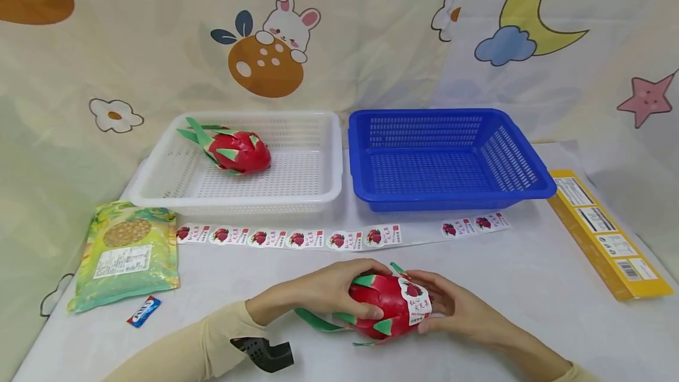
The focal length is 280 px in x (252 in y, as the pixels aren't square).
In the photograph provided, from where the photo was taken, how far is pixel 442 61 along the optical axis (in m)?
0.509

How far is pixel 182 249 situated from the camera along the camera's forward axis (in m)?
0.508

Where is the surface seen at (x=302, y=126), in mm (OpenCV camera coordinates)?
(-82, -160, 617)

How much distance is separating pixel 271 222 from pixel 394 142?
0.345m

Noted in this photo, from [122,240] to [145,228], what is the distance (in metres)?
0.041

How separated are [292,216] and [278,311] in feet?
0.745

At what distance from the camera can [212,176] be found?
61.0 centimetres

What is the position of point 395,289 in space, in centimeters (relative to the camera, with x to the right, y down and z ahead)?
(7.3, 14.3, 36.2)

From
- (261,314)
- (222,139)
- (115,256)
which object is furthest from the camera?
(222,139)

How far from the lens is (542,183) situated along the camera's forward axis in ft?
1.515

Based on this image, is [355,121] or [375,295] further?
[355,121]

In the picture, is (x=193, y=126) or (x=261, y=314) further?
(x=193, y=126)

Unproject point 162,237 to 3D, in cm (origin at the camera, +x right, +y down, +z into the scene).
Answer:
(-31.2, 9.1, 50.1)

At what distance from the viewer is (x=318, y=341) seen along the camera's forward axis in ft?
1.355

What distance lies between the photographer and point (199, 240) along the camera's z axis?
0.515 meters

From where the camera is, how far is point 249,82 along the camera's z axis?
0.535 metres

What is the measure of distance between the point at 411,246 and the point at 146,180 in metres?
0.478

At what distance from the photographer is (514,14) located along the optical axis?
0.442 m

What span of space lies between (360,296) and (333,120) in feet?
1.255

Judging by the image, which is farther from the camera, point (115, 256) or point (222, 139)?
point (222, 139)

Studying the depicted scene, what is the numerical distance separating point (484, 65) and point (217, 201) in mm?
594

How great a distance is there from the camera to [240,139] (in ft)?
1.807

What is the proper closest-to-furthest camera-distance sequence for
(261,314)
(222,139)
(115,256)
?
(261,314), (115,256), (222,139)
